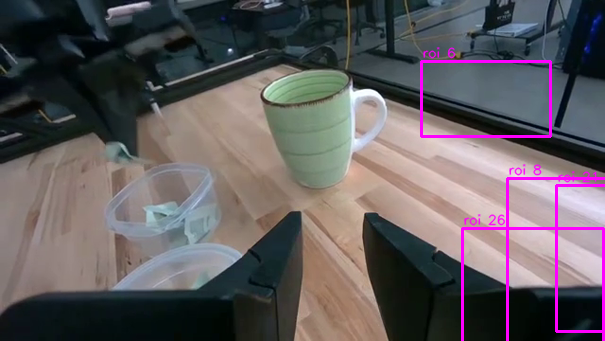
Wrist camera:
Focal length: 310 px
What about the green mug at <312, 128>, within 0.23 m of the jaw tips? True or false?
true
